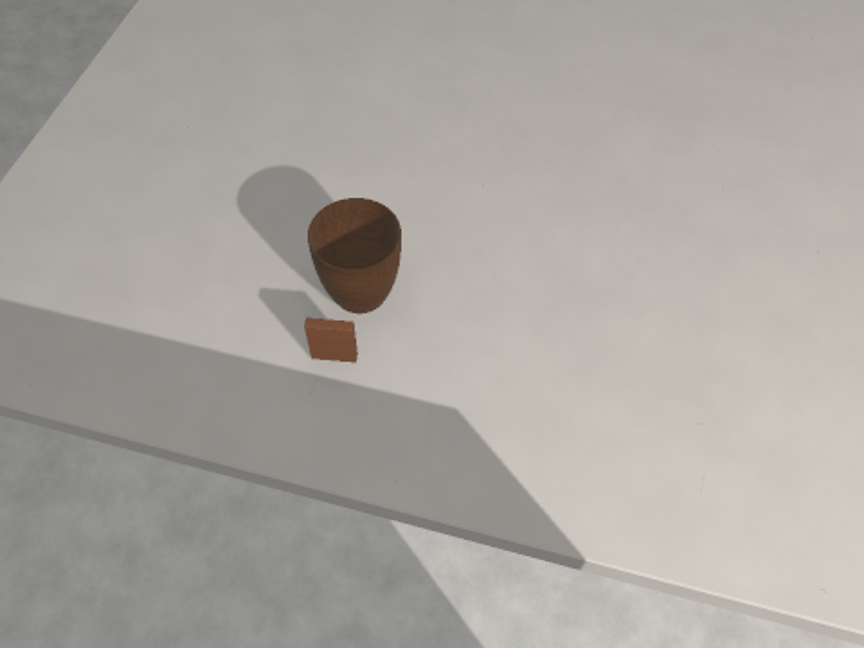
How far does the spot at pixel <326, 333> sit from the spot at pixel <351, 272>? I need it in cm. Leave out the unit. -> 5.7
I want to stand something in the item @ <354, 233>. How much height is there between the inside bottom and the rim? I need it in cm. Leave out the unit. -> 8.3
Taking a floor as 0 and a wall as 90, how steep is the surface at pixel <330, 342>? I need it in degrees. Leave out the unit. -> 90
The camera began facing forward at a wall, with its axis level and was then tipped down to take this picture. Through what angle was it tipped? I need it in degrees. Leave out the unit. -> 57
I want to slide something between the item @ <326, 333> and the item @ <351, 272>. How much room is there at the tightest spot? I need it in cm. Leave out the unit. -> 3.0
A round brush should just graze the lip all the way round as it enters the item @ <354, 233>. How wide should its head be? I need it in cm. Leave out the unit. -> 7.7
